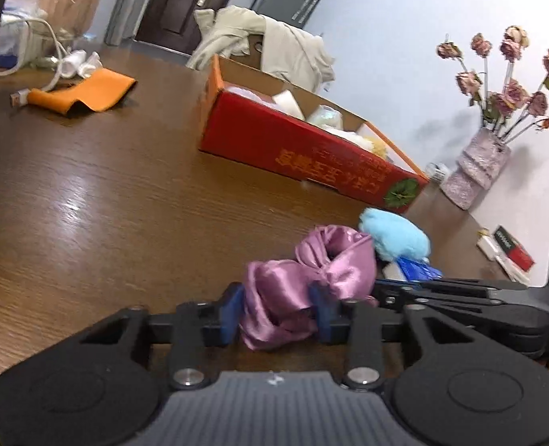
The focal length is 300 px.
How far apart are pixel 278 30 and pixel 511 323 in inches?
46.23

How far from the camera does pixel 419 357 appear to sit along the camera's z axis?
0.07m

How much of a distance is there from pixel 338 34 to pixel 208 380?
2.33m

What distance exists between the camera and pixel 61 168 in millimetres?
187

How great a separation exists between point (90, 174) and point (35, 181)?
0.05 metres

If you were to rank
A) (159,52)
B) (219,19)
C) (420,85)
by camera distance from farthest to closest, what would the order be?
(159,52), (420,85), (219,19)

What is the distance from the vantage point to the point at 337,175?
1.170ft

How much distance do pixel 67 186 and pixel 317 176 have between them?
0.879 ft

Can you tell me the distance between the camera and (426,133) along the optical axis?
3.340ft

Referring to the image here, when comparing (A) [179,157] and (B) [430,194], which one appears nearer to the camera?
(A) [179,157]

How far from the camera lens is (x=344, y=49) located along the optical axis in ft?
5.67

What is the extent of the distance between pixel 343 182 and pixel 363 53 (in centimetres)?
155.8

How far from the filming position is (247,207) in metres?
0.26

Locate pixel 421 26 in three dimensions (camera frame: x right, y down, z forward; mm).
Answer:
(710, -948, 1087)

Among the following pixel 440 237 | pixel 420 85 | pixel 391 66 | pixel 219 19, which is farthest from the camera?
pixel 391 66

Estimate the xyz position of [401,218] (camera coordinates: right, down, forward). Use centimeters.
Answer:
(14.3, -0.5, 31.6)

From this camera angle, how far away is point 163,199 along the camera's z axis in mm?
221

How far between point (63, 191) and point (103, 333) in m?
0.15

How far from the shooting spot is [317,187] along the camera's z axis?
36.3cm

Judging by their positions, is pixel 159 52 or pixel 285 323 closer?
pixel 285 323

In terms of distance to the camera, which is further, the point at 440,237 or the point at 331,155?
the point at 440,237

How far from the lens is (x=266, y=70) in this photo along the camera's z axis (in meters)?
1.03

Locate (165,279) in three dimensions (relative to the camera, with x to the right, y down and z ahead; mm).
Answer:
(-65, 34, 169)
